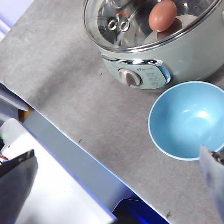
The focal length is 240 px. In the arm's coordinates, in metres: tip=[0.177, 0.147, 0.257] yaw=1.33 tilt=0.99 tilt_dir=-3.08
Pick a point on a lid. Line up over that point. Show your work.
Lid: at (122, 9)
Where the gripper would land: (193, 217)
Gap right in the image ≈ -0.061 m
Gap up in the image ≈ 0.342 m
Image right, in the arm's axes = (cos(yaw), sin(yaw)) = (cos(1.33), sin(1.33)) = (0.238, 0.971)
Image up, in the arm's axes = (-sin(yaw), cos(yaw)) = (-0.971, 0.238)
Move = gap right × image right + gap up × image up = -0.061 × (0.238, 0.971) + 0.342 × (-0.971, 0.238) = (-0.347, 0.022) m
New position = tip + move = (0.177, 0.147) + (-0.347, 0.022) = (-0.170, 0.169) m
Distance to move = √((-0.347)² + 0.022²) = 0.348 m
Lined up to begin with (within 0.02 m)? 0.348 ≥ 0.02, so no
